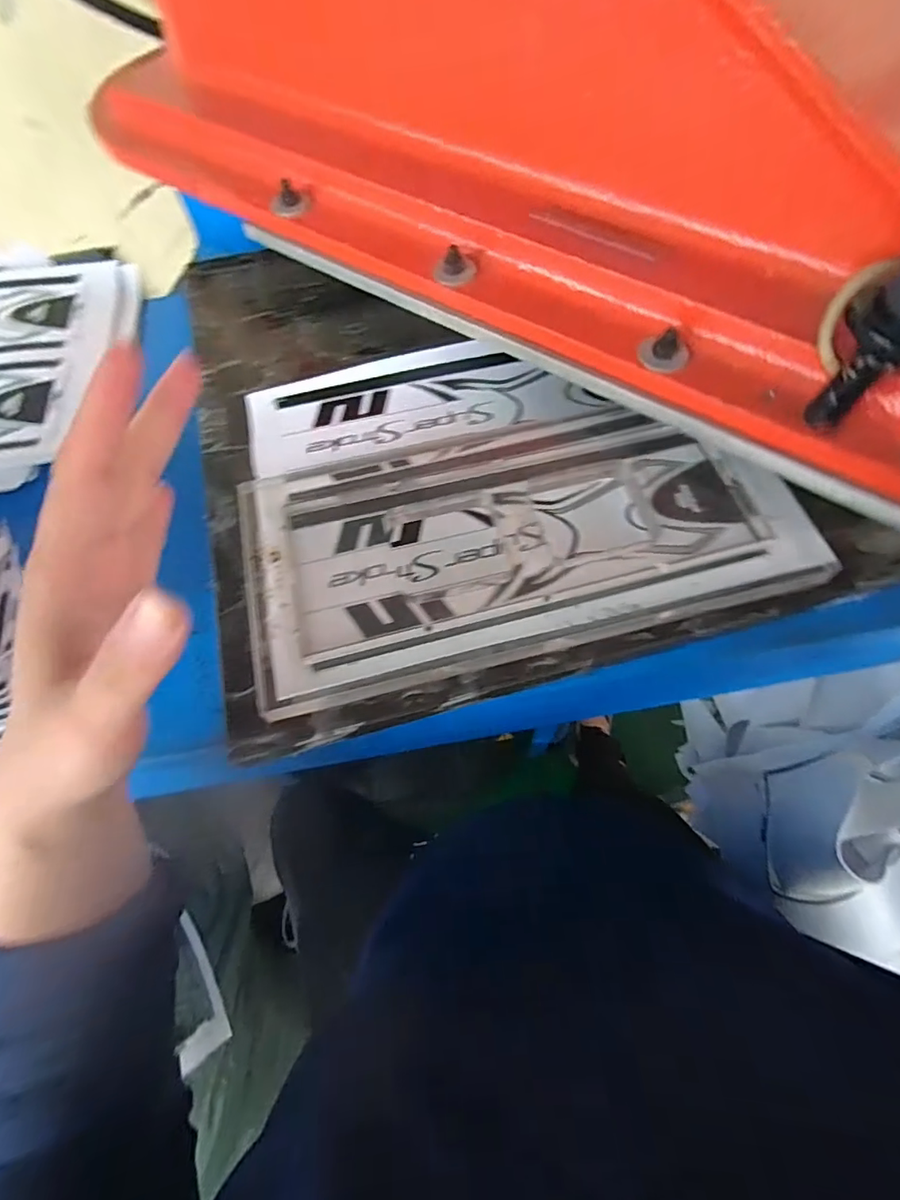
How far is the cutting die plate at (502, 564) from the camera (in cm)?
32.2
